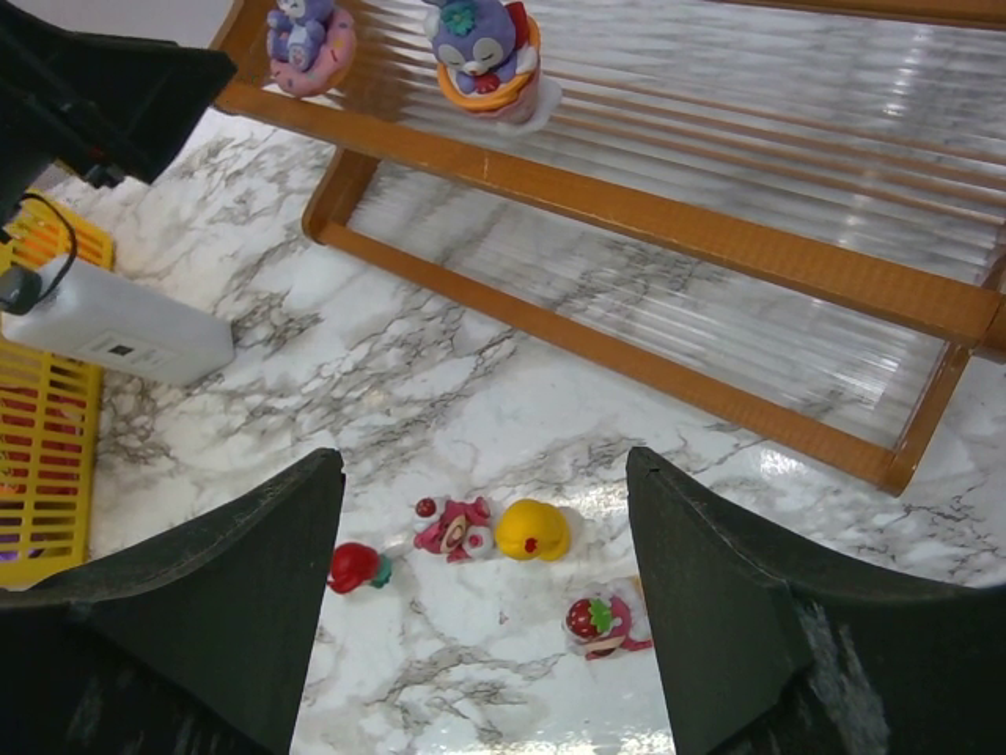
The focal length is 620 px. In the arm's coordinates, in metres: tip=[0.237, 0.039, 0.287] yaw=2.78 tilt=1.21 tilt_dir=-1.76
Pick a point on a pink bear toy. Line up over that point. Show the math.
Pink bear toy: pixel (451, 527)
Where the gripper would land: (676, 530)
Error right in the image ~ -0.135 m
Error up in the image ~ 0.003 m
Image right, in the arm's axes = (cos(yaw), sin(yaw)) = (cos(2.78), sin(2.78)) = (-0.935, 0.354)
Image up, in the arm's axes = (-sin(yaw), cos(yaw)) = (-0.354, -0.935)
Move = error right * image right + error up * image up = -0.135 * (-0.935, 0.354) + 0.003 * (-0.354, -0.935) = (0.125, -0.051) m
New position = tip + move = (0.237, 0.039) + (0.125, -0.051) = (0.362, -0.012) m
Distance to move = sqrt(0.125**2 + (-0.051)**2) = 0.135 m
Already lined up (within 0.02 m)? 0.135 >= 0.02, so no
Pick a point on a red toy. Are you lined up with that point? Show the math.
Red toy: pixel (357, 565)
Where the gripper would land: (676, 530)
Error right in the image ~ -0.212 m
Error up in the image ~ -0.019 m
Image right, in the arm's axes = (cos(yaw), sin(yaw)) = (cos(2.78), sin(2.78)) = (-0.935, 0.354)
Image up, in the arm's axes = (-sin(yaw), cos(yaw)) = (-0.354, -0.935)
Move = error right * image right + error up * image up = -0.212 * (-0.935, 0.354) + (-0.019) * (-0.354, -0.935) = (0.205, -0.057) m
New position = tip + move = (0.237, 0.039) + (0.205, -0.057) = (0.442, -0.018) m
Distance to move = sqrt(0.205**2 + (-0.057)**2) = 0.213 m
Lined up (within 0.02 m)? 0.213 >= 0.02, so no
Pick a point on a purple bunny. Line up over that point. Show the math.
Purple bunny: pixel (477, 35)
Where the gripper would land: (676, 530)
Error right in the image ~ -0.027 m
Error up in the image ~ 0.191 m
Image right, in the arm's axes = (cos(yaw), sin(yaw)) = (cos(2.78), sin(2.78)) = (-0.935, 0.354)
Image up, in the arm's axes = (-sin(yaw), cos(yaw)) = (-0.354, -0.935)
Move = error right * image right + error up * image up = -0.027 * (-0.935, 0.354) + 0.191 * (-0.354, -0.935) = (-0.042, -0.188) m
New position = tip + move = (0.237, 0.039) + (-0.042, -0.188) = (0.195, -0.149) m
Distance to move = sqrt((-0.042)**2 + (-0.188)**2) = 0.193 m
Already lined up (within 0.02 m)? 0.193 >= 0.02, so no
